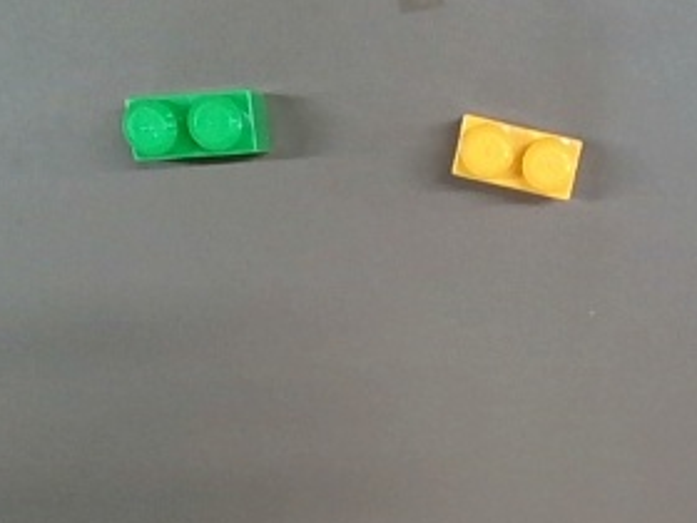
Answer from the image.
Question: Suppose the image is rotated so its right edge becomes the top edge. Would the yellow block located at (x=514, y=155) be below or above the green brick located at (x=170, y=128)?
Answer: Above.

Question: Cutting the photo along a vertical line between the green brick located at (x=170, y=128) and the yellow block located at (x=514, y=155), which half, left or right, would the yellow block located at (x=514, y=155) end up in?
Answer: Right.

